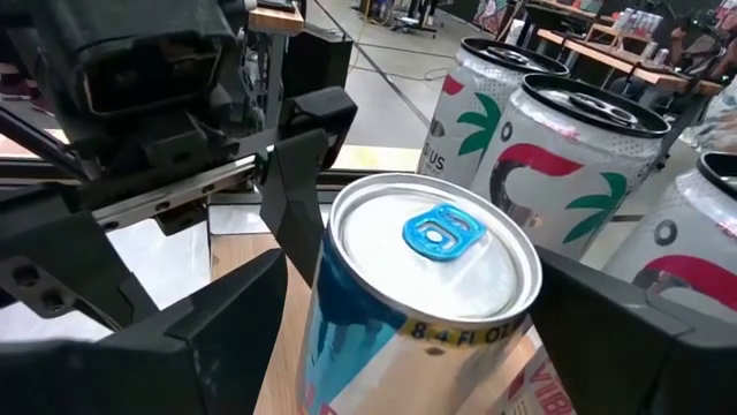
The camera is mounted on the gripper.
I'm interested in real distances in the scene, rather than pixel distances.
Query: How far do you reckon the spot at pixel (x=160, y=180) is from the spot at pixel (x=673, y=42)?
Result: 3.51 m
Query: Distance of the spot at pixel (x=160, y=180) from the lens?
Result: 0.15 m
Query: which one is more distant the spot at pixel (x=726, y=278) or the spot at pixel (x=673, y=42)
Result: The spot at pixel (x=673, y=42)
Query: Estimate how far the spot at pixel (x=382, y=114) lies from the spot at pixel (x=629, y=72) in the physical scene.
Result: 1.79 m
Query: How far back from the lens is the spot at pixel (x=629, y=72)?
Result: 2.58 m
